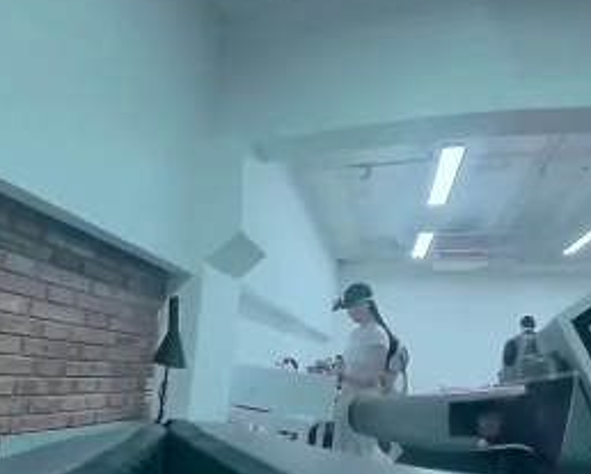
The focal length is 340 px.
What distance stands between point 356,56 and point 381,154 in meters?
1.798

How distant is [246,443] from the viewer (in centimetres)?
8.9

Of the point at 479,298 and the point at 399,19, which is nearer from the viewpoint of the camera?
the point at 399,19

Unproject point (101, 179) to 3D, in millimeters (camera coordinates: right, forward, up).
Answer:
(-589, 958, 191)

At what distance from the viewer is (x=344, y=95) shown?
5.650 ft

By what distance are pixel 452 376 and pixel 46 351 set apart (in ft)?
18.415

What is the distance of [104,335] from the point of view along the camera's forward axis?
1096 millimetres

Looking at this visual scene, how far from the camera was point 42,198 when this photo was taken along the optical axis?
72.4 cm

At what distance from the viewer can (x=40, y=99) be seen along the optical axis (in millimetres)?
719

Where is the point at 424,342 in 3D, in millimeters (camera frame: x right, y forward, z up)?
(2021, 5401, -1547)

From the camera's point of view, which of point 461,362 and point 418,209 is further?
point 461,362

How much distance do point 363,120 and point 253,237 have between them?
750 millimetres

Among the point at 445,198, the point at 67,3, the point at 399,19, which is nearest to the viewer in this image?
the point at 67,3

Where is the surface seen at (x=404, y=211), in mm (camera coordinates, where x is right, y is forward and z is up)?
(1401, 4696, 321)

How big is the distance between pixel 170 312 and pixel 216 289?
44.6cm

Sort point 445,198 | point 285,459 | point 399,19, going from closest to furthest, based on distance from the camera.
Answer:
point 285,459 → point 399,19 → point 445,198

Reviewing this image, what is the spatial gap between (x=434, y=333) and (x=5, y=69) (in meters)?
5.878

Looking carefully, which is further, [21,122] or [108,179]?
[108,179]

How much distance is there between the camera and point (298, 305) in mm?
3503

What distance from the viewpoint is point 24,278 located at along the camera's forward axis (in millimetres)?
767

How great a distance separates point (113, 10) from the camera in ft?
3.411

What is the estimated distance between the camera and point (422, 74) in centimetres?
166.6

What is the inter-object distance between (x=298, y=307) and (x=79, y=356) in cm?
266.2
